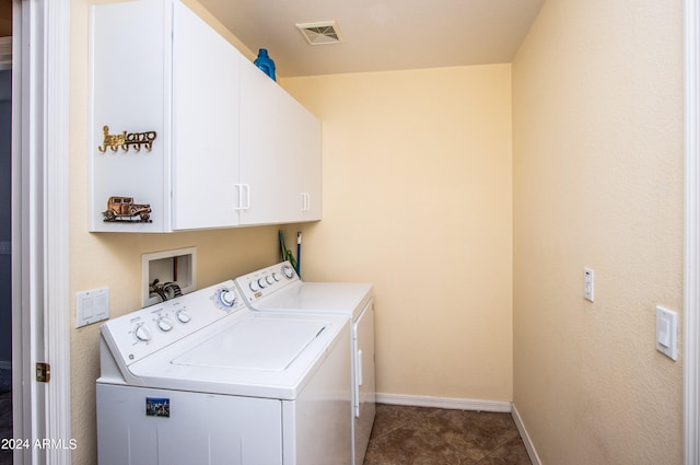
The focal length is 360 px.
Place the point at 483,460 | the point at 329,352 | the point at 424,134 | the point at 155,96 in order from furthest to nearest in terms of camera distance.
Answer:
1. the point at 424,134
2. the point at 483,460
3. the point at 329,352
4. the point at 155,96

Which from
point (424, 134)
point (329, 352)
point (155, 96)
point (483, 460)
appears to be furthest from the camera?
point (424, 134)

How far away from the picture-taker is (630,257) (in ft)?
3.67

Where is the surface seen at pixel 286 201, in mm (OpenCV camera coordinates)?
(-377, -180, 2113)

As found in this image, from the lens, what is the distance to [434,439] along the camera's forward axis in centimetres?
234

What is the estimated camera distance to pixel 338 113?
9.37 feet

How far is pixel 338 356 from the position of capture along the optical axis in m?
1.60

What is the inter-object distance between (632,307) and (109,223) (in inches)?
68.6

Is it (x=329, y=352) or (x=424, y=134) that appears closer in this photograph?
(x=329, y=352)

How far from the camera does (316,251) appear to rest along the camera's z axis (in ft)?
9.54

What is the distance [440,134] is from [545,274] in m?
1.30

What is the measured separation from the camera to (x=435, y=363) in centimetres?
274

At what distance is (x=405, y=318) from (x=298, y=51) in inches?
82.1

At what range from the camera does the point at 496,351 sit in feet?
8.76

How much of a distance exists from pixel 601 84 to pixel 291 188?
1.58 meters

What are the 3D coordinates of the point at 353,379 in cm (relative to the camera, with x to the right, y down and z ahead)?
(2, 77, 189)

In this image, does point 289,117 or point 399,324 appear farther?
point 399,324

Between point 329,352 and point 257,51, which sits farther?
point 257,51

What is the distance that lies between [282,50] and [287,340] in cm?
195

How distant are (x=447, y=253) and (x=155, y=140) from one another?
211cm

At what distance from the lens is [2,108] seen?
1560mm

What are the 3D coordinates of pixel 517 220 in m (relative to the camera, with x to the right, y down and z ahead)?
(1.16, -0.08, 2.47)

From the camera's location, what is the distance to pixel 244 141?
5.39 feet
